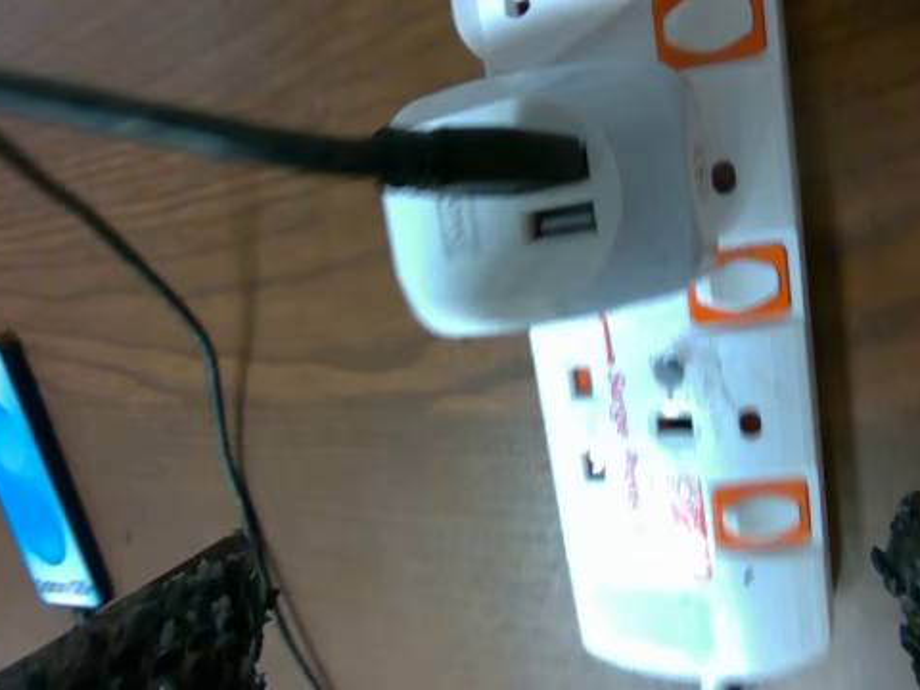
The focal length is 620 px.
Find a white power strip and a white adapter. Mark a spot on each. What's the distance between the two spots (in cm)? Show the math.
White power strip: pixel (677, 391), depth: about 14.3 cm
White adapter: pixel (520, 259), depth: about 11.5 cm
Gap in the image plane: about 4.4 cm
Depth gap = 14.3 - 11.5 = 2.8 cm
Straight-line distance = sqrt(gap in the image plane^2 + depth gap^2) = sqrt(4.4^2 + 2.8^2) = 5.2 cm
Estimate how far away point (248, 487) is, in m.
0.269
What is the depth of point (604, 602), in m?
0.166
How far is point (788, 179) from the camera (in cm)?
12.8
